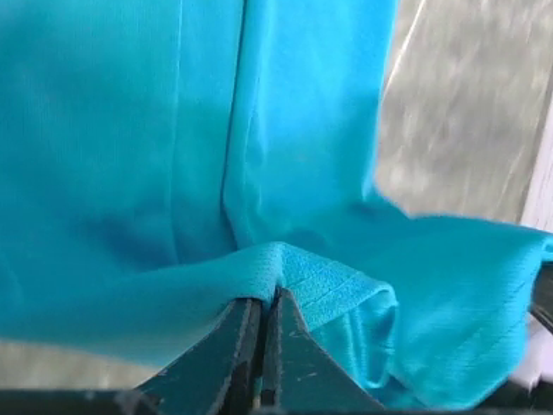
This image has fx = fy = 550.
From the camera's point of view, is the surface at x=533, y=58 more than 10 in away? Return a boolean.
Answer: true
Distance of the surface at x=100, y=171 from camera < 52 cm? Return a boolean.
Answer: true
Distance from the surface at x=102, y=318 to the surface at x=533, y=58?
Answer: 43.5 cm
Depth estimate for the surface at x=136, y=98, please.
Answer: 21.1 cm
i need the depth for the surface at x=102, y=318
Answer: 17.1 cm
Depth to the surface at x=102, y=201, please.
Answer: 21.2 cm
